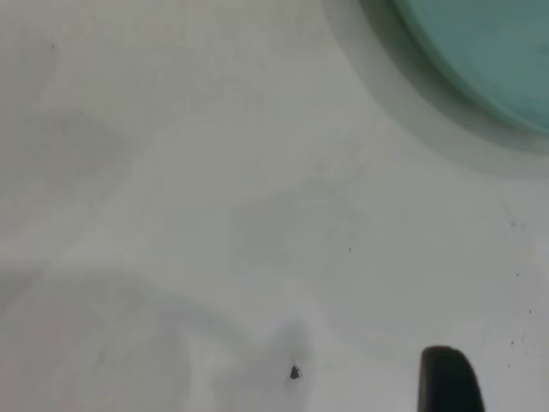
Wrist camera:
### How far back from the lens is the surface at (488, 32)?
30.5 cm.

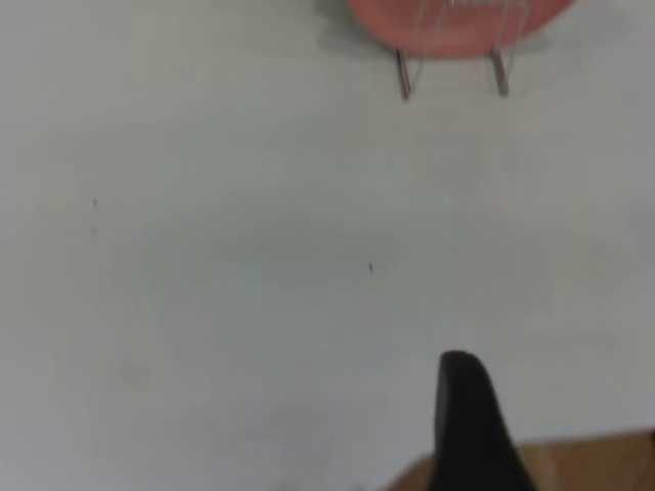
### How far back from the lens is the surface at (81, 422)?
42.1 cm.

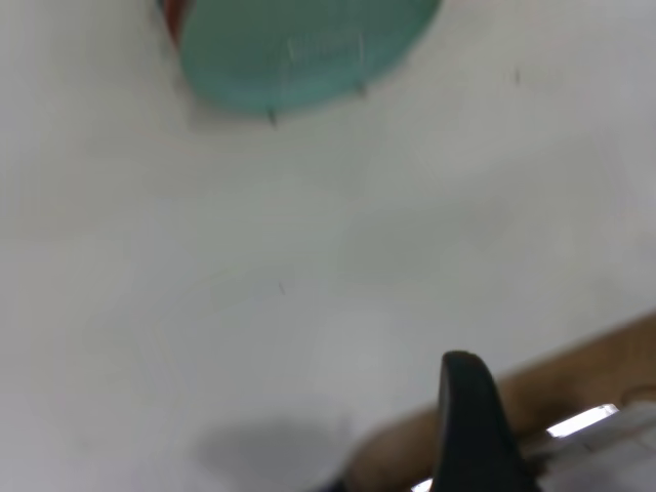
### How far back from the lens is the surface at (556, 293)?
52.0 cm.

